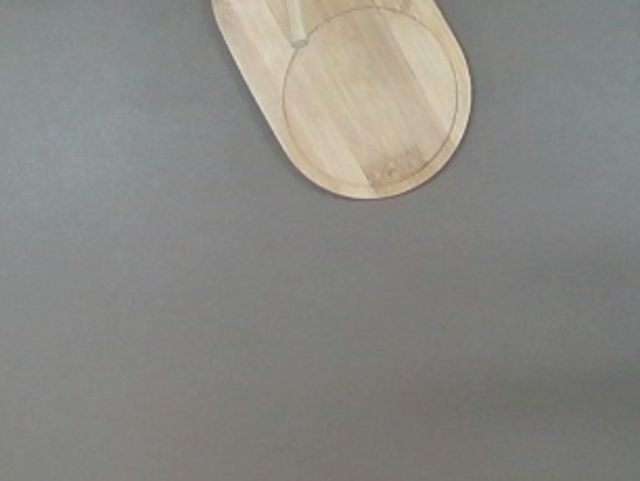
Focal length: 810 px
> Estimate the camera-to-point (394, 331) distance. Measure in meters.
~0.595m
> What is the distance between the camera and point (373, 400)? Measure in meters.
~0.598m
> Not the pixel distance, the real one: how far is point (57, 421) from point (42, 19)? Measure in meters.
~0.291m
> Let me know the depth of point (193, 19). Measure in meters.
~0.579m
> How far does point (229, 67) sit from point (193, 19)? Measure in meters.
~0.040m
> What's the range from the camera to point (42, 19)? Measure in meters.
~0.578m
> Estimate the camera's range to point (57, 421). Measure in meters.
~0.595m
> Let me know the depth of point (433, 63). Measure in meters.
~0.573m
